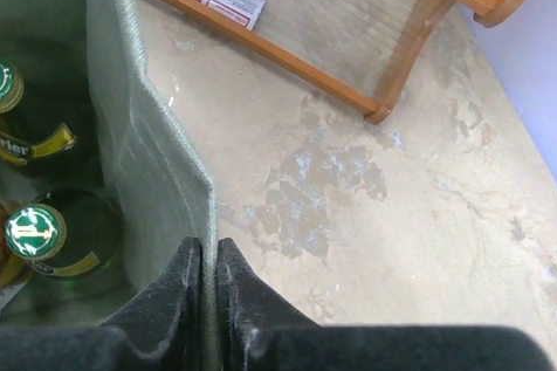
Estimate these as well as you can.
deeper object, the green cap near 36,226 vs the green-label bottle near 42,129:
The green-label bottle
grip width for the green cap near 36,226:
0.029 metres
